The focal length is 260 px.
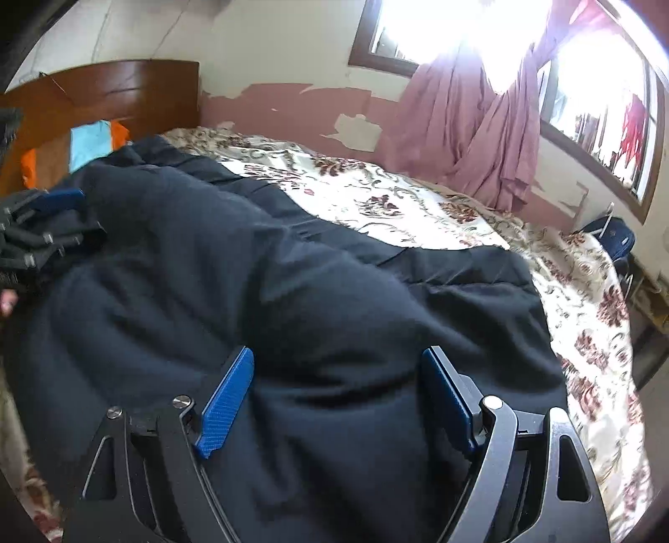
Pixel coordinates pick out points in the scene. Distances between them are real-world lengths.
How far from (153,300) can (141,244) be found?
0.123 ft

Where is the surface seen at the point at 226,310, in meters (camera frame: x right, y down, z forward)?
(-0.055, 0.013, 0.119)

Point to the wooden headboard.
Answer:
[125, 87]

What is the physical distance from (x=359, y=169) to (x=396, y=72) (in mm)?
550

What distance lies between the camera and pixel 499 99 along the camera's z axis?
26.73 inches

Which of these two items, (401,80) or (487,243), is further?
(401,80)

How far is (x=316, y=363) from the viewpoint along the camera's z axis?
0.356 ft

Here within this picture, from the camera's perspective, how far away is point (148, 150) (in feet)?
0.701

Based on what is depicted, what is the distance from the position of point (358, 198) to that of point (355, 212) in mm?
92

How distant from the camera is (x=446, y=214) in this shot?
0.711 m

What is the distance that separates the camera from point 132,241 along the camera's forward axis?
0.381 feet

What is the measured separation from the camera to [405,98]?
0.827 meters

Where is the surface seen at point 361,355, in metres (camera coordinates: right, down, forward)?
(0.011, 0.031, 0.108)

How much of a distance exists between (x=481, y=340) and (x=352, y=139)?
1.118 metres

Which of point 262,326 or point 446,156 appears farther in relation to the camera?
point 446,156

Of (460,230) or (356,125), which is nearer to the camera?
(460,230)

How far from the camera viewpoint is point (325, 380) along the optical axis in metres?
0.105

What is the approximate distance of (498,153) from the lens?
2.539ft
